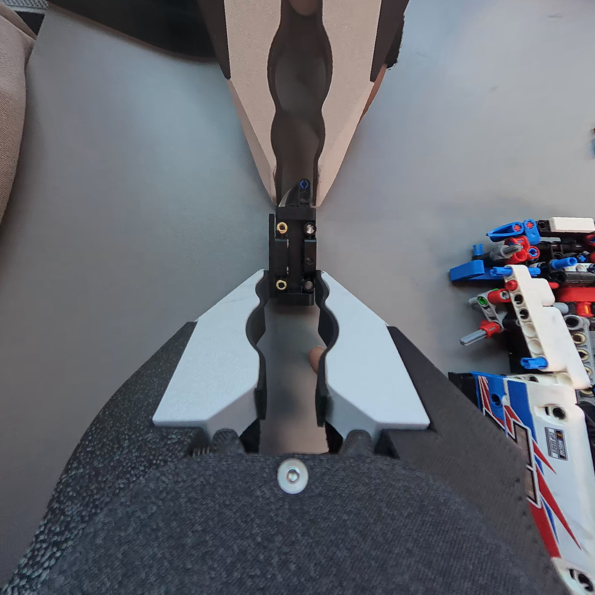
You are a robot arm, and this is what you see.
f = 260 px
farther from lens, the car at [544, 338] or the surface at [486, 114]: surface at [486, 114]
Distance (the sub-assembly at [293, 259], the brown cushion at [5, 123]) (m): 0.180
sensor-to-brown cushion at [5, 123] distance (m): 0.143
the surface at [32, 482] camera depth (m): 0.134
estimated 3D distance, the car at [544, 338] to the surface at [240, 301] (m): 0.143
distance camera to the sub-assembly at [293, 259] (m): 0.151
